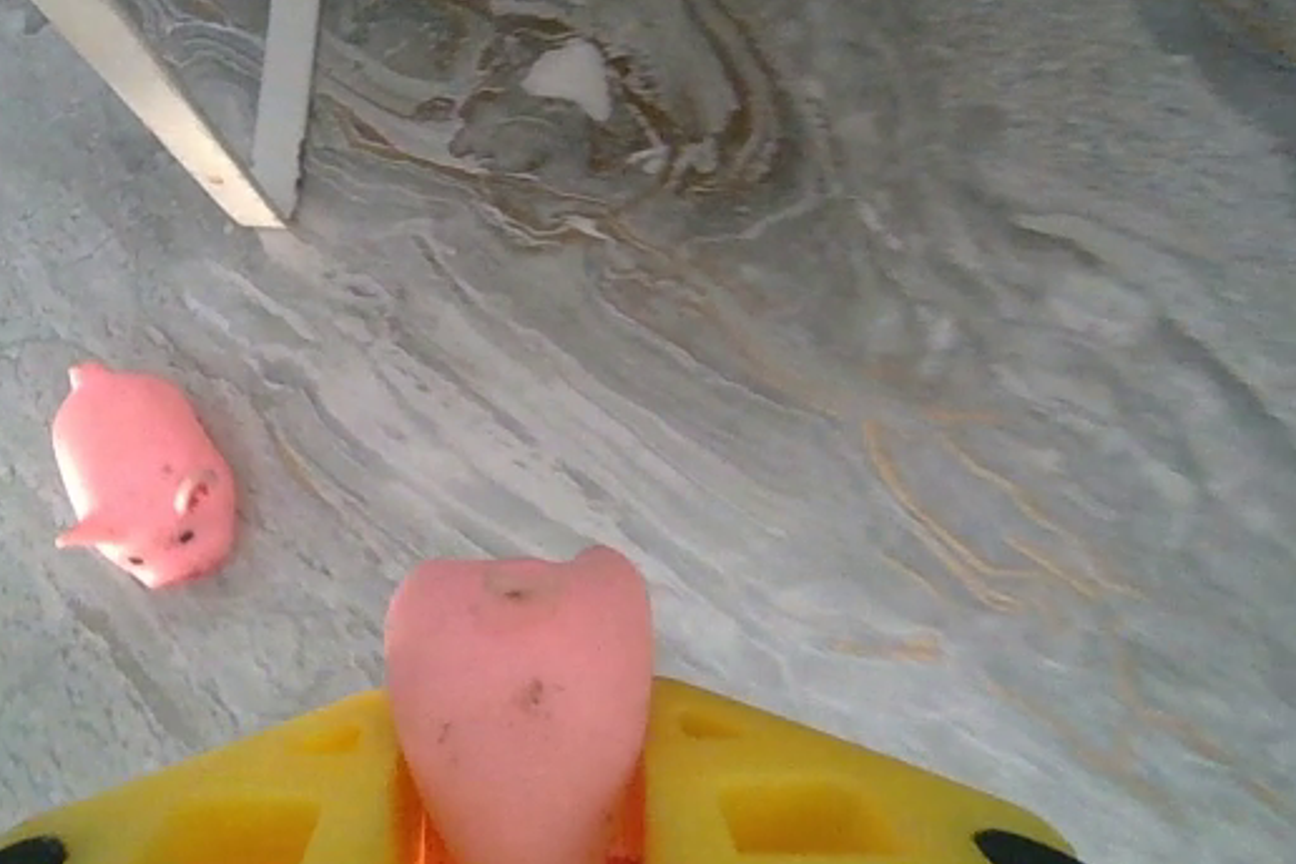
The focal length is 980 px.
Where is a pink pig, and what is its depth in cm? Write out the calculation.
Location: (518, 724)
Endpoints: (403, 754), (641, 754)
Size in pixels = 641 − 403 = 238 px
Physical size ≈ 1.9 cm
Distance from the camera = focal length × physical size ÷ size in pixels = 980 × 1.9 ÷ 238 = 7.8 cm
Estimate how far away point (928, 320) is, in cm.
22.5
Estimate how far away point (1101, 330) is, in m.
0.22
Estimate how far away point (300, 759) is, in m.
0.08
